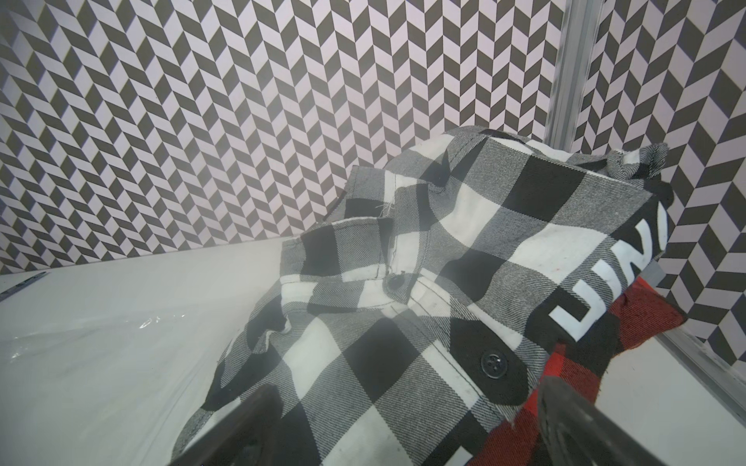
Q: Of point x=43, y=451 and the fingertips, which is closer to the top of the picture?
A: The fingertips.
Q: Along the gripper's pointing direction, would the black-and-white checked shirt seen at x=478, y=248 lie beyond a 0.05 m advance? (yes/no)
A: Yes.
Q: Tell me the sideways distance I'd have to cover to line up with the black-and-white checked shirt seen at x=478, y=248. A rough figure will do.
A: 0.07 m to the right.
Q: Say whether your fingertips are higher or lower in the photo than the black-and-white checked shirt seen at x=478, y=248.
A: Lower.
